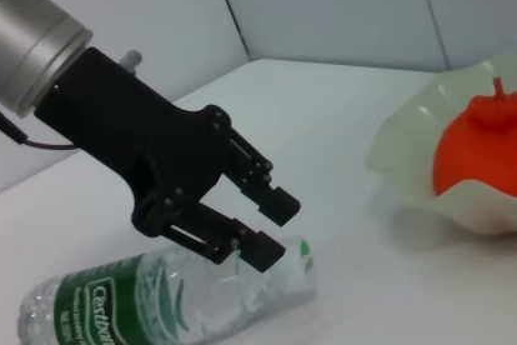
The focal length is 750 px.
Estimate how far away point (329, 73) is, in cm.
88.3
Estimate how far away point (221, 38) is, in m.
1.062
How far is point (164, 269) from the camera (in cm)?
44.4
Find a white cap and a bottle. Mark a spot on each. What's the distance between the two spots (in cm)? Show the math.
White cap: pixel (292, 275), depth: about 43.7 cm
Bottle: pixel (156, 303), depth: about 43.3 cm
Difference in the image plane: about 7.8 cm
Depth difference = 43.7 - 43.3 = 0.4 cm
Straight-line distance = sqrt(difference in the image plane^2 + depth difference^2) = sqrt(7.8^2 + 0.4^2) = 7.8 cm
